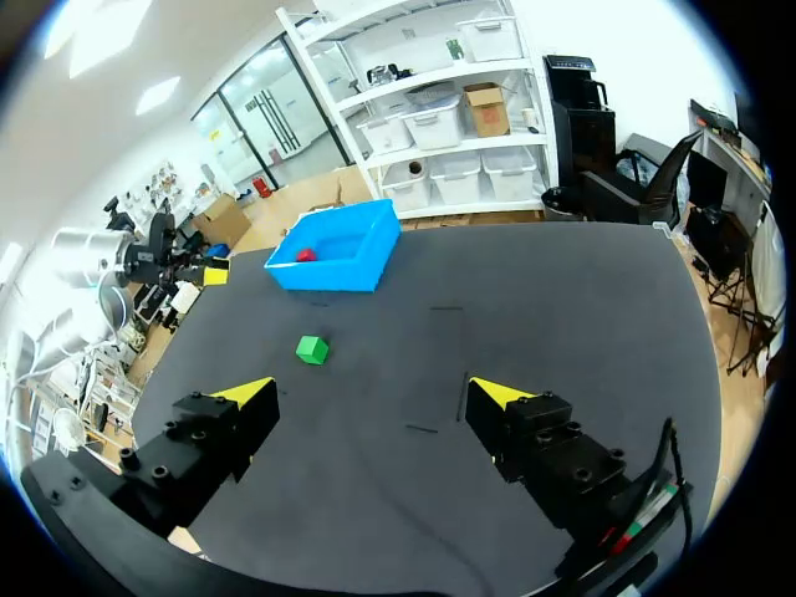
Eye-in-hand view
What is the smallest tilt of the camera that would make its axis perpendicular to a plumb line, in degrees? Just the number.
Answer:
46
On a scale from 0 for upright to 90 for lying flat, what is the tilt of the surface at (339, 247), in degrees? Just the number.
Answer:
87
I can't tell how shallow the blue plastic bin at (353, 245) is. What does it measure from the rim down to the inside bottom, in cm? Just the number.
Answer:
6.8
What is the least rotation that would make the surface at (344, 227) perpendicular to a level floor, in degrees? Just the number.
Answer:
6
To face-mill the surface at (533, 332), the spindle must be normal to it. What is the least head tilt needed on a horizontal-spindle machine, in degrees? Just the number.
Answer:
90
